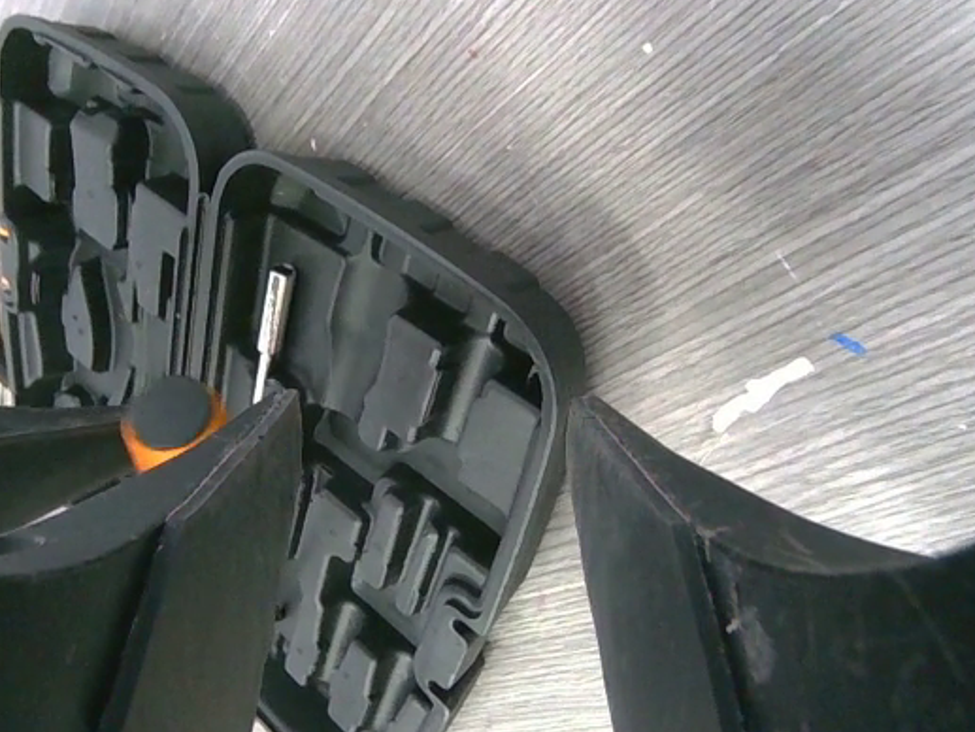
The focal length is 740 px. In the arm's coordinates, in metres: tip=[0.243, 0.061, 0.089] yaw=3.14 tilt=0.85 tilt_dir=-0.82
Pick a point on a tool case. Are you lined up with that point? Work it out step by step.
Tool case: at (429, 359)
Going straight down, the gripper lands at: (553, 346)
Offset right in the picture ~ -0.046 m
Offset up in the picture ~ -0.015 m
Picture right, in the arm's axes = (cos(yaw), sin(yaw)) = (cos(3.14), sin(3.14)) = (-1.000, 0.002)
Picture up, in the arm's axes = (-sin(yaw), cos(yaw)) = (-0.002, -1.000)
Move = offset right * picture right + offset up * picture up = -0.046 * (-1.000, 0.002) + (-0.015) * (-0.002, -1.000) = (0.046, 0.015) m
New position = tip + move = (0.243, 0.061) + (0.046, 0.015) = (0.289, 0.076) m
Distance to move = sqrt(0.046**2 + 0.015**2) = 0.048 m
Lined up (within 0.02 m)? 0.048 >= 0.02, so no
